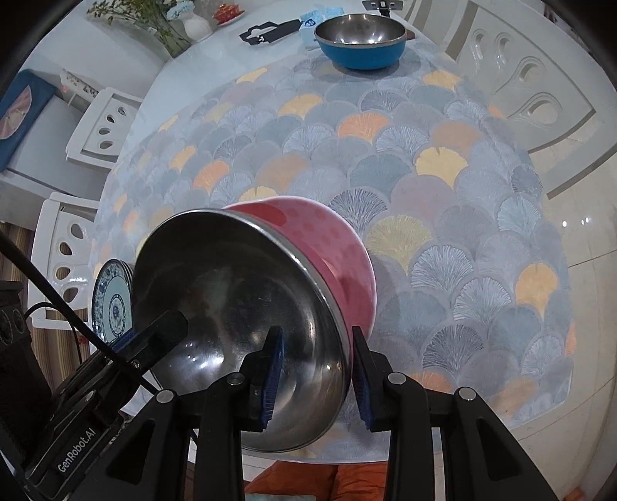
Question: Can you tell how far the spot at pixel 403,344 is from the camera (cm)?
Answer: About 17.4 centimetres

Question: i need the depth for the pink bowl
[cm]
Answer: About 13.5 centimetres

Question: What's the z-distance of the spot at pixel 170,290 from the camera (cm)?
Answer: About 12.4 centimetres

